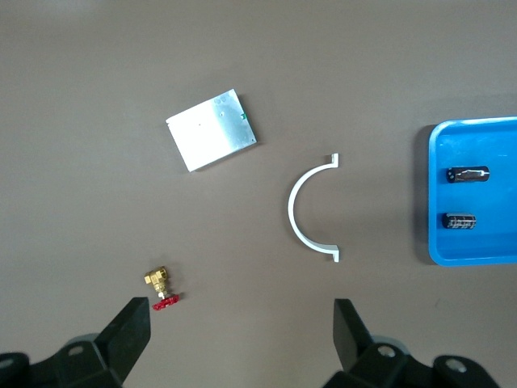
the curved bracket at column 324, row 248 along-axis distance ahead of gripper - 41.1 centimeters
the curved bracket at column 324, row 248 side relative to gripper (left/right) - right
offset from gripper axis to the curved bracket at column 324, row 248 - right 12.6 centimeters, down 6.8 centimeters
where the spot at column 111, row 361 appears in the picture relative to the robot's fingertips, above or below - below
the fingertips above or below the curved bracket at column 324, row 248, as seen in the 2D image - below
